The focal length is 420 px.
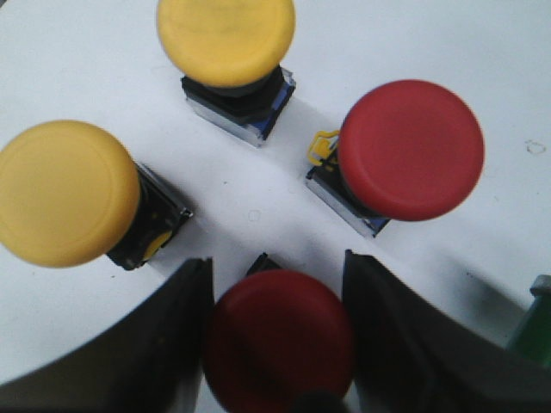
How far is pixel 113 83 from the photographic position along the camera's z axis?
19.0 cm

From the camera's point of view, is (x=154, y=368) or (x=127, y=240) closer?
(x=154, y=368)

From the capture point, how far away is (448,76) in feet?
0.637

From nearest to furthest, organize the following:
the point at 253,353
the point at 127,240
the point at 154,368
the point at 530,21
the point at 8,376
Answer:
the point at 154,368 < the point at 253,353 < the point at 127,240 < the point at 8,376 < the point at 530,21

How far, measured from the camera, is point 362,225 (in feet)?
0.546

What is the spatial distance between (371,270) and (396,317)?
2.3 cm

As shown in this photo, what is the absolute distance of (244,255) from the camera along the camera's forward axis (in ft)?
0.592

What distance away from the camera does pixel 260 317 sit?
104mm

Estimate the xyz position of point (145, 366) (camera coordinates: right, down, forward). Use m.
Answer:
(-0.021, 0.029, 0.070)

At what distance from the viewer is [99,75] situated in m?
0.190

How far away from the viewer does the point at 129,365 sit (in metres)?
0.068

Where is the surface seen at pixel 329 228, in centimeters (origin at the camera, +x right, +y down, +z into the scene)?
(2.3, 1.8, 18.3)

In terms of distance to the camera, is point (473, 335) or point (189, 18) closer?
point (473, 335)

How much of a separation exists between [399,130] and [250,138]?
0.079 meters

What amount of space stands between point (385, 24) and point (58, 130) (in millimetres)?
151

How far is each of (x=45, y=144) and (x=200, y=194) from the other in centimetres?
8.0

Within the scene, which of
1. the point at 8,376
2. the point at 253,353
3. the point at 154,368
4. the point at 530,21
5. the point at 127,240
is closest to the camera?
the point at 154,368

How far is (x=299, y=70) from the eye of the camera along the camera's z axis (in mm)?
193

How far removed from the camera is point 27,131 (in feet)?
0.368

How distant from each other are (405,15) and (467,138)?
11.0 centimetres

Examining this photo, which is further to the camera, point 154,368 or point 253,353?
point 253,353

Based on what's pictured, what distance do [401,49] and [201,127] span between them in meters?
0.099

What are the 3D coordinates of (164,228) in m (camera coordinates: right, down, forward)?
(-0.038, 0.014, 0.143)
